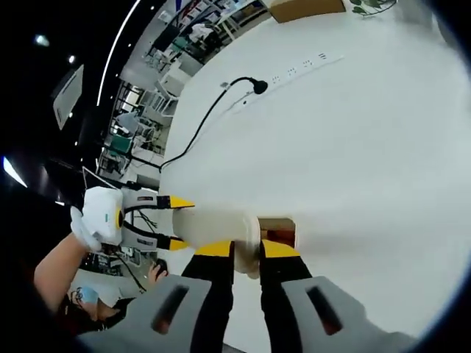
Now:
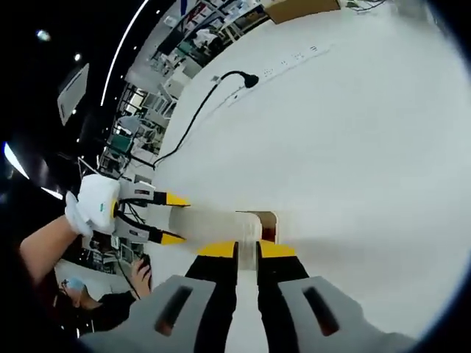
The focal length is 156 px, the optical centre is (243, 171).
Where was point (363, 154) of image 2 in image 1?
[369, 171]
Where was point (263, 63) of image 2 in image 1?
[271, 68]
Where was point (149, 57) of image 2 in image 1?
[144, 54]
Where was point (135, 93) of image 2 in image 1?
[131, 90]
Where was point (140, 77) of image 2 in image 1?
[135, 74]
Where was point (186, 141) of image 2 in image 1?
[194, 146]
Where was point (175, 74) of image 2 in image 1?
[171, 70]
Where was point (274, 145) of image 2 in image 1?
[289, 157]
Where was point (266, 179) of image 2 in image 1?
[282, 190]
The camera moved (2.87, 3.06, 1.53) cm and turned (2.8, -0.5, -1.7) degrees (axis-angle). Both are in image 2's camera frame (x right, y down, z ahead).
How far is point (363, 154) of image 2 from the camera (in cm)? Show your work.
In image 1: (369, 171)
Lens distortion: too large to triangulate
Depth by eye: about 13.3 cm
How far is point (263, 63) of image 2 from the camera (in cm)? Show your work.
In image 1: (271, 68)
Lens distortion: too large to triangulate
Depth by eye: about 33.2 cm
